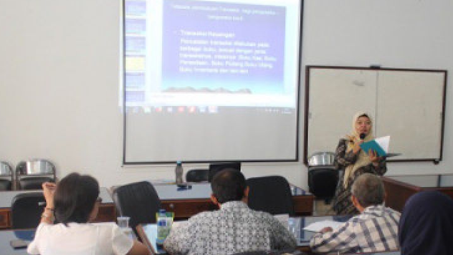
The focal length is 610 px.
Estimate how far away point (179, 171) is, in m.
5.863
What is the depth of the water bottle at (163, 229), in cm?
347.3
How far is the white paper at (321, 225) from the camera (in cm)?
379.1
